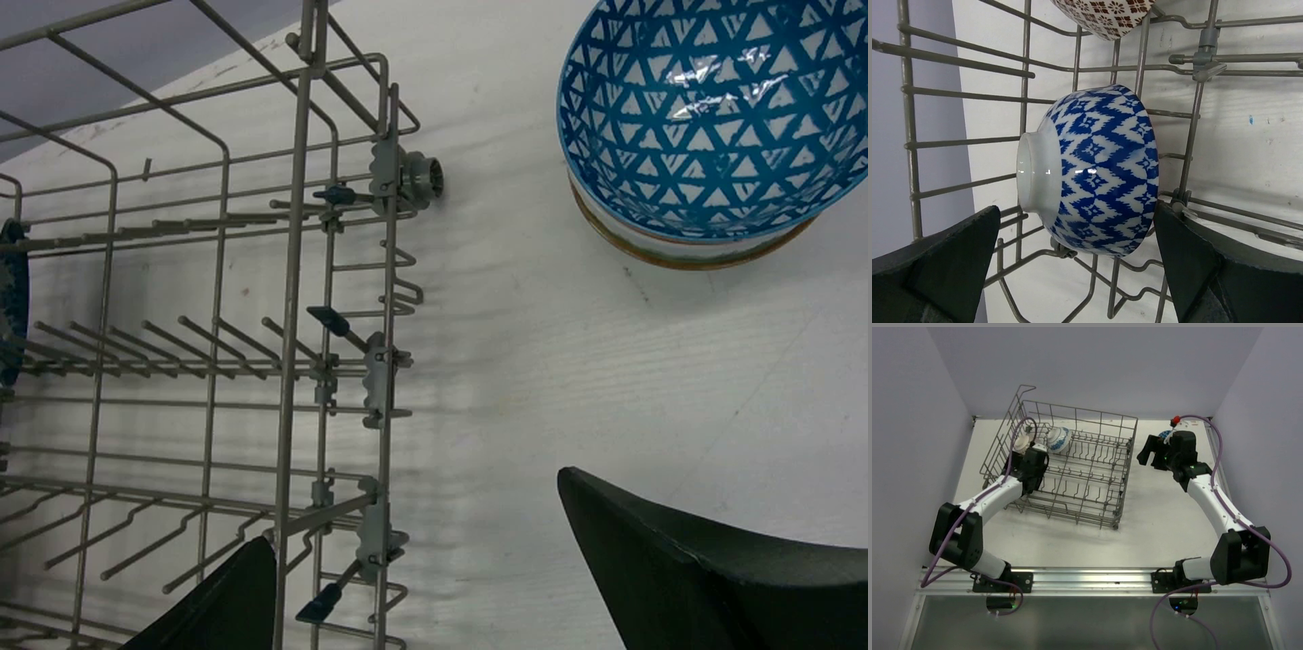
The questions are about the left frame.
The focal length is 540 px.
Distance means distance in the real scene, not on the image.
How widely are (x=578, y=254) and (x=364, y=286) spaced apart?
0.384 feet

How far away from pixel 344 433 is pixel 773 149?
23.1 cm

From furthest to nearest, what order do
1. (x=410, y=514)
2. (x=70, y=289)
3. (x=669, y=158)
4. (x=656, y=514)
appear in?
(x=70, y=289) → (x=410, y=514) → (x=669, y=158) → (x=656, y=514)

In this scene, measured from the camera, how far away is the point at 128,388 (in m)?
0.35

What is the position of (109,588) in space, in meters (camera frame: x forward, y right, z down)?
(0.335, -0.213, 0.162)

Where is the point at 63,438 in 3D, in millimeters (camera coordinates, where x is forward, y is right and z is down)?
(361, -262, 72)

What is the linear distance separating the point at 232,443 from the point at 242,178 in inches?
6.55

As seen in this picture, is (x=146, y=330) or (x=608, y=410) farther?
(x=146, y=330)

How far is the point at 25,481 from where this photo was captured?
34.9 centimetres

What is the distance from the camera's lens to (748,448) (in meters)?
0.23

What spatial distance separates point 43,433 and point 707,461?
1.375 ft

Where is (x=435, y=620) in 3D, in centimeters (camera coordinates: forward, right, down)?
(26.2, -0.4, 14.2)

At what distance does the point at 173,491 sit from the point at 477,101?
292 mm

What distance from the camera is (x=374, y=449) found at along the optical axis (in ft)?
0.92

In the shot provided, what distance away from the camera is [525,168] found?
0.28 metres

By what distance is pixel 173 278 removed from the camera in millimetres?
347

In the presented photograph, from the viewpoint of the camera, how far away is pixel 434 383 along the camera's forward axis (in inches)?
10.96

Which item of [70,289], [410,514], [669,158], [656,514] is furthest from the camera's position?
[70,289]

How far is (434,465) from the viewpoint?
0.895 ft

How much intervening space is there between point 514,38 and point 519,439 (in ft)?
0.70

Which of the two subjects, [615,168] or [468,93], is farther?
[468,93]

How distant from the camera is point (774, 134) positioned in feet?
0.60

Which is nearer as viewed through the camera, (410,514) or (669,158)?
(669,158)
